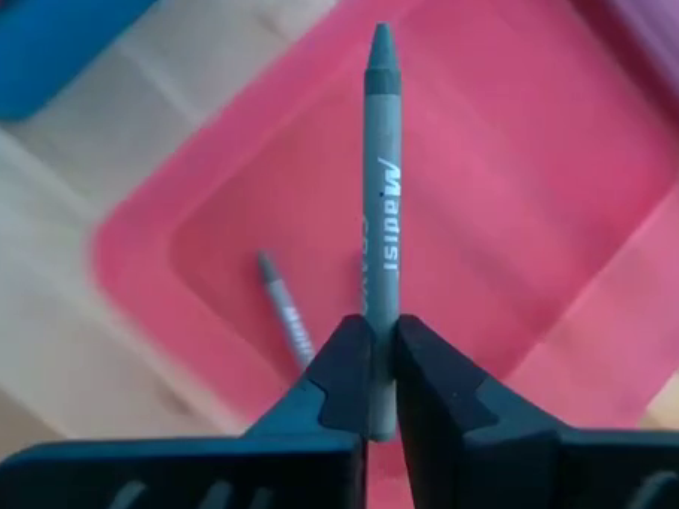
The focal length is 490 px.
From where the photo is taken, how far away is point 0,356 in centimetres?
19.9

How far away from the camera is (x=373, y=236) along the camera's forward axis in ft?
0.32

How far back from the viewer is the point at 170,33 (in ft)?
0.70

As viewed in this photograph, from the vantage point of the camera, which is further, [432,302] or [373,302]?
[432,302]

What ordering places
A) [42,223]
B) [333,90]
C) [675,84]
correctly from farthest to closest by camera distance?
[675,84]
[333,90]
[42,223]

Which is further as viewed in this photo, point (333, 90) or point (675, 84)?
point (675, 84)

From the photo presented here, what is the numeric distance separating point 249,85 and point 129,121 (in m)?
0.06

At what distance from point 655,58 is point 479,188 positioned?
0.12 metres

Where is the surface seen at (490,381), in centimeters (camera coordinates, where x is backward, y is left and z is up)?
(-7.5, -2.3, -2.0)

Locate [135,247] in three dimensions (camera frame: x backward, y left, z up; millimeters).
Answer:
(-210, 89, 3)

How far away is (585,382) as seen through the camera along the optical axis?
25.8 cm

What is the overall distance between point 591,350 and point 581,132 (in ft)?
0.38

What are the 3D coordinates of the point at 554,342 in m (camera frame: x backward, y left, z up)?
(-0.254, -0.113, -0.046)

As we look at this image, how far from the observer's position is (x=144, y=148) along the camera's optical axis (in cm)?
21.1

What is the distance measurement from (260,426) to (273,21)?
8.21 inches

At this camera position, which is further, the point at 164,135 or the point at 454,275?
the point at 454,275

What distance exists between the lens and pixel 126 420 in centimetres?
21.0

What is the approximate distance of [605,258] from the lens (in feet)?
0.85

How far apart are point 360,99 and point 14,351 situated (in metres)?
0.19

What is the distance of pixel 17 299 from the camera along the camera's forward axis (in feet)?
0.66

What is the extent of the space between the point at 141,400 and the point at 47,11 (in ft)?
0.51

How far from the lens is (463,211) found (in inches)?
9.54

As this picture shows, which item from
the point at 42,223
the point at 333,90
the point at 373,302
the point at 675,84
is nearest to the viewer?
the point at 373,302
